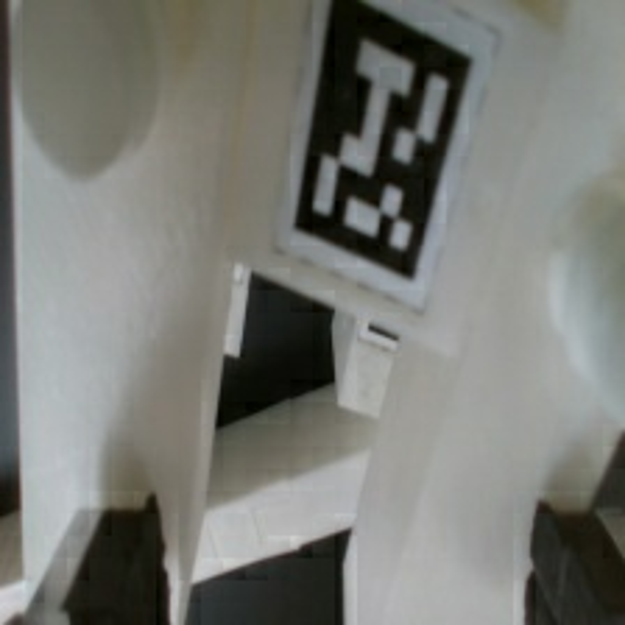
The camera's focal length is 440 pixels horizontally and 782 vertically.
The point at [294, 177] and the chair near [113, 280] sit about 0.03 m from each other.
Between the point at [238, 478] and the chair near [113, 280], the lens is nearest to the chair near [113, 280].
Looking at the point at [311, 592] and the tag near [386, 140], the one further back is the point at [311, 592].
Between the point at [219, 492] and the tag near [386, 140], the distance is 0.14 m.
